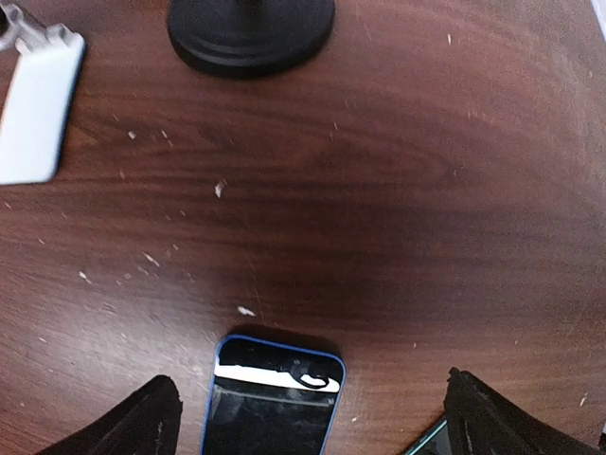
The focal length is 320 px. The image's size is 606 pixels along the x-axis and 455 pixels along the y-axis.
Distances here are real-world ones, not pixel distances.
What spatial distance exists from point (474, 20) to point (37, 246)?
0.366 m

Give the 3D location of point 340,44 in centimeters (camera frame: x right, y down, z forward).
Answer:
(2.1, -11.8, 18.7)

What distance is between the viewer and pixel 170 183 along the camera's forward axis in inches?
6.70

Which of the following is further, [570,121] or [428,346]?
[570,121]

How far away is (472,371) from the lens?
0.587 feet

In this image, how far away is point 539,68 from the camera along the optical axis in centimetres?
20.6

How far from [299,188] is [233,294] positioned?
6.9 centimetres

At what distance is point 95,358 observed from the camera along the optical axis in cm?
15.7

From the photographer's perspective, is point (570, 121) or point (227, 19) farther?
point (570, 121)

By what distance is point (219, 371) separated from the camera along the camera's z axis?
15.6 cm

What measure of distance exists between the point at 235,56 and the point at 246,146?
0.179 feet

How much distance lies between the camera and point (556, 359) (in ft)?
0.614

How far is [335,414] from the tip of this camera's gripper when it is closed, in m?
0.097

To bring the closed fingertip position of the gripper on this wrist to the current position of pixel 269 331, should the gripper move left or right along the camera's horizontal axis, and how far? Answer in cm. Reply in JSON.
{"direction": "left", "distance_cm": 2.3}

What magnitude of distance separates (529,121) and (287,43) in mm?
188

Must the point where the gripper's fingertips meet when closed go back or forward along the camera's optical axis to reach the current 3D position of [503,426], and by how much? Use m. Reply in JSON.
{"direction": "back", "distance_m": 0.033}

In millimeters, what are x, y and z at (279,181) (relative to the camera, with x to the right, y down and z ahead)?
(-15, -24, 176)

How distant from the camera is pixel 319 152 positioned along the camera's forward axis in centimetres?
18.0

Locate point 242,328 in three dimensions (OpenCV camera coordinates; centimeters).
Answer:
(-3.6, 5.7, 16.8)

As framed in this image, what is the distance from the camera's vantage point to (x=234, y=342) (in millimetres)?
159

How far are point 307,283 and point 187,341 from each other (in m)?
0.076

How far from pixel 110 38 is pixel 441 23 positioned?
0.246 meters

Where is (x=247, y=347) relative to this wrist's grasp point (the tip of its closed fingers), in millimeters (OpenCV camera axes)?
(-34, 10, 68)

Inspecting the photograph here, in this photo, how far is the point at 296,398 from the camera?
0.523 feet

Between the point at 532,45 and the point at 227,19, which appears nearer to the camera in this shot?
the point at 227,19
